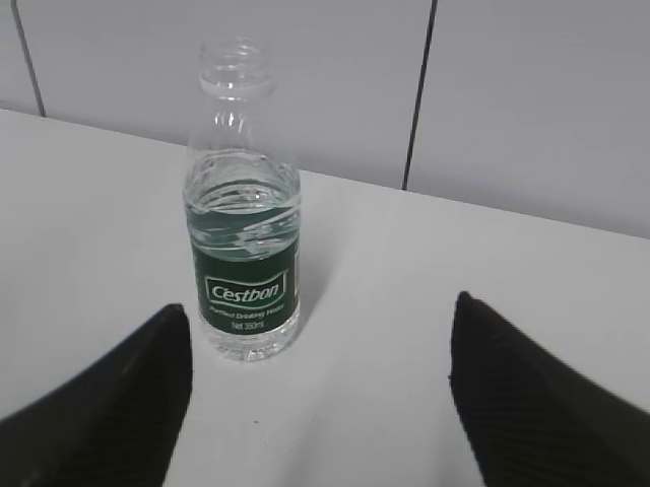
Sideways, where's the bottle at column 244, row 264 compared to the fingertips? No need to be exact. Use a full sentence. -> The lateral offset of the bottle at column 244, row 264 from the gripper fingertips is 4 centimetres left.
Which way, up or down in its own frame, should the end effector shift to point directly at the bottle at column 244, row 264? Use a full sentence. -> In the gripper frame, pointing straight at the bottle at column 244, row 264 requires the gripper to move down.
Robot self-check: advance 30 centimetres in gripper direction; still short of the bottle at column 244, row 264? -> No.
